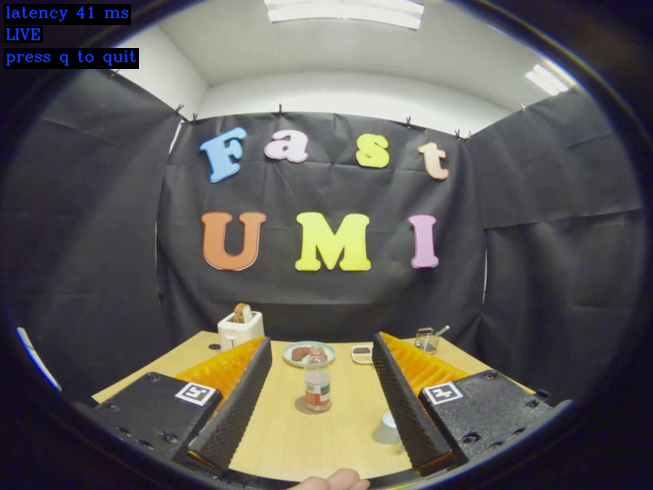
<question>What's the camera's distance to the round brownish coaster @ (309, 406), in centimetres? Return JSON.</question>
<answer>{"estimate_cm": 38.4}</answer>
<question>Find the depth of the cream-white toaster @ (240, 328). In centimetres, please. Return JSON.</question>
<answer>{"estimate_cm": 63.8}</answer>
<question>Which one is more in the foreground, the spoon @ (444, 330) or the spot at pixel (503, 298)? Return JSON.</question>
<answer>{"estimate": "spoon @ (444, 330)"}</answer>
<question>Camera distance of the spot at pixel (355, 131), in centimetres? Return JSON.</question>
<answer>{"estimate_cm": 108.3}</answer>
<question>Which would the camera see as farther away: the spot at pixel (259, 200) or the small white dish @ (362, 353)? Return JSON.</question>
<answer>{"estimate": "spot at pixel (259, 200)"}</answer>
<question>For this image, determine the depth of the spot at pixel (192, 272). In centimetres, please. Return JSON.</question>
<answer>{"estimate_cm": 89.8}</answer>
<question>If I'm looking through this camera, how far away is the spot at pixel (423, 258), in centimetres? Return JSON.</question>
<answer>{"estimate_cm": 102.2}</answer>
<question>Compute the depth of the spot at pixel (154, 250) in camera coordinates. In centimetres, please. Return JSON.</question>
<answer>{"estimate_cm": 85.7}</answer>
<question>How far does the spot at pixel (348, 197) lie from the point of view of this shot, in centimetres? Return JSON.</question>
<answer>{"estimate_cm": 102.9}</answer>
